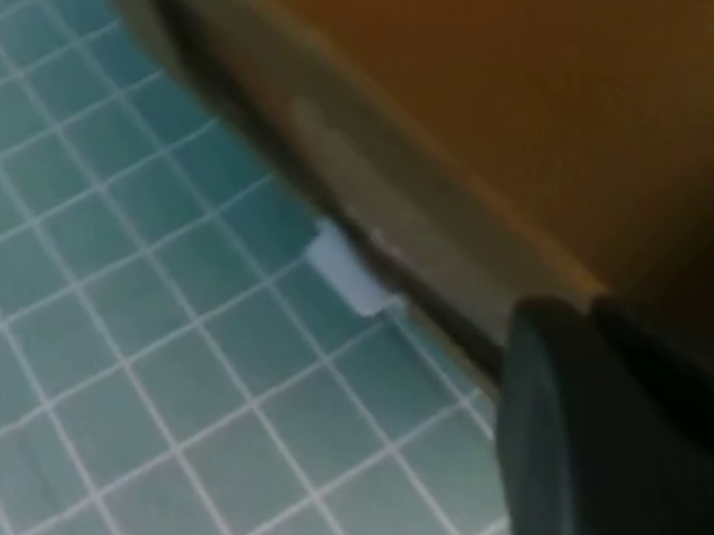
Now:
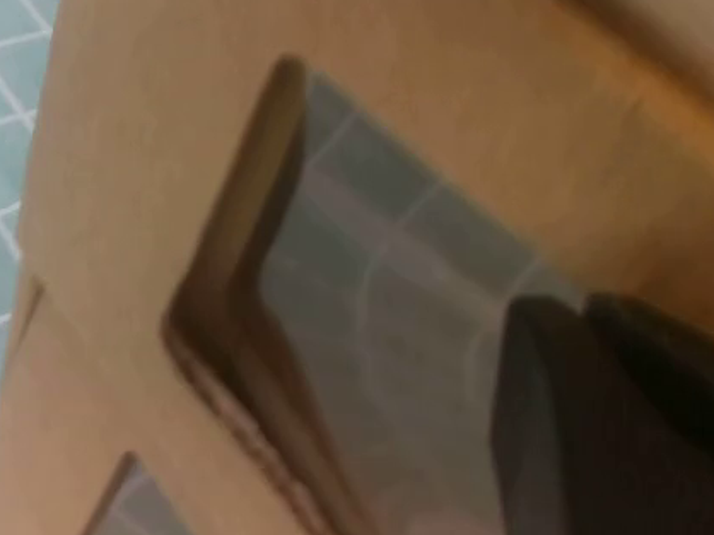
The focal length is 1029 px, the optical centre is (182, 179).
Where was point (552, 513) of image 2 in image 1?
on the gripper
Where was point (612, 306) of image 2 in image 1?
on the gripper
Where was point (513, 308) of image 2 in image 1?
on the gripper
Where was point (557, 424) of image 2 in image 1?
on the gripper
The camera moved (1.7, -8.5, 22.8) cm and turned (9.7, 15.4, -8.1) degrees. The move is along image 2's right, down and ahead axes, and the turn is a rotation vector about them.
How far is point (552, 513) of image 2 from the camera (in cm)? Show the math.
Match in image 1: it moves with the camera, so can't triangulate
Depth ≈ 5.0 cm
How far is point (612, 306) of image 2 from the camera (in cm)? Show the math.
Match in image 1: it moves with the camera, so can't triangulate
Depth ≈ 10.8 cm
